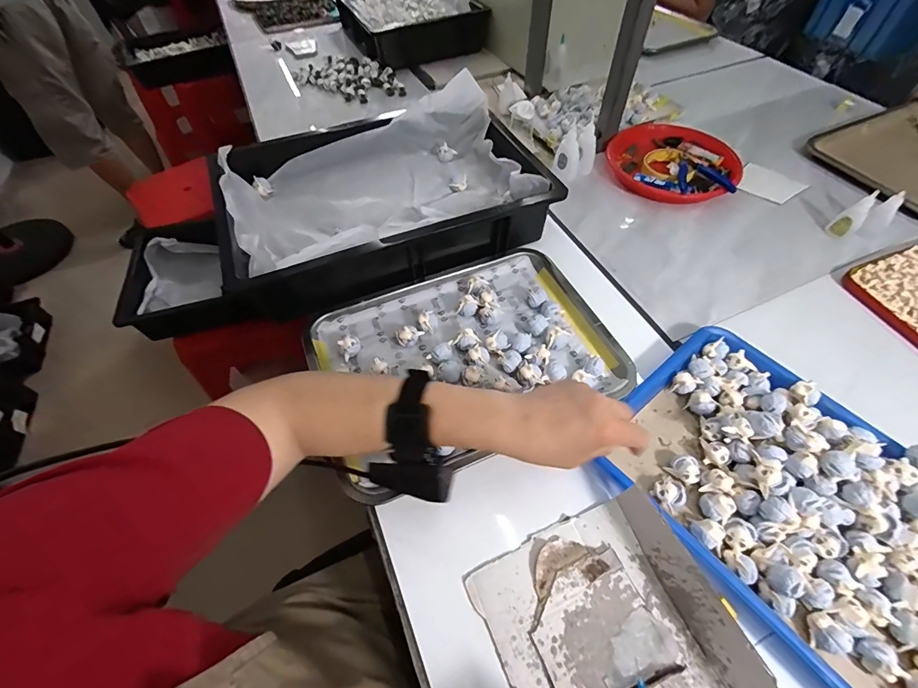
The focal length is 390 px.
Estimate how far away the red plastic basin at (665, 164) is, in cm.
71.3
